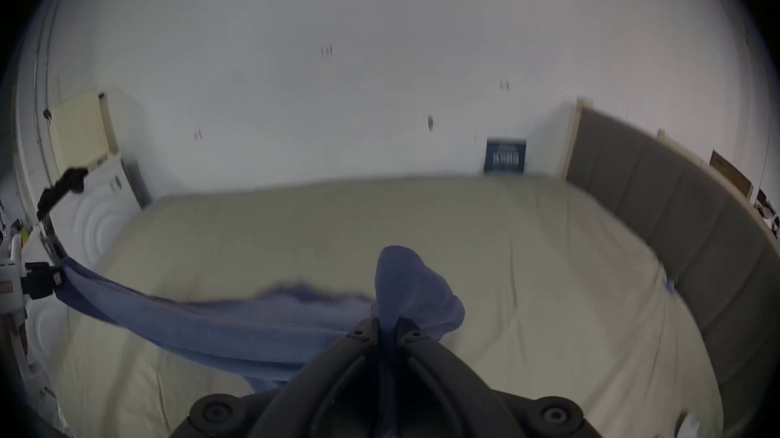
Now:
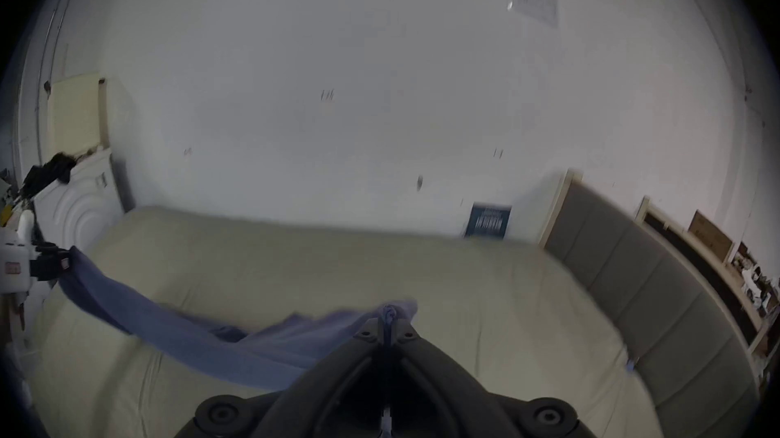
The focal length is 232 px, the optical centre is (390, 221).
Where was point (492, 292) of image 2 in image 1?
[518, 217]
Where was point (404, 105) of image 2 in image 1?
[403, 50]
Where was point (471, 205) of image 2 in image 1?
[486, 141]
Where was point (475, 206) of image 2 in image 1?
[490, 141]
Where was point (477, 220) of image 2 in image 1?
[493, 156]
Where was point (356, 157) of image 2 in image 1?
[364, 106]
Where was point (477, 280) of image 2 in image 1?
[502, 208]
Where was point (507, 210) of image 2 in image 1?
[523, 143]
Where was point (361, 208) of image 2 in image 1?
[376, 158]
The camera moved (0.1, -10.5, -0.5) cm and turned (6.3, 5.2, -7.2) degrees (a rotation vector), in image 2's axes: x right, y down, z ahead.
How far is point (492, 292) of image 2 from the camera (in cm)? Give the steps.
Same point in image 1: (518, 217)
Lens distortion: too large to triangulate
Estimated depth ≈ 58.4 cm
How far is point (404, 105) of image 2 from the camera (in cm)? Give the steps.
Same point in image 1: (403, 50)
Lens distortion: too large to triangulate
Estimated depth ≈ 67.9 cm
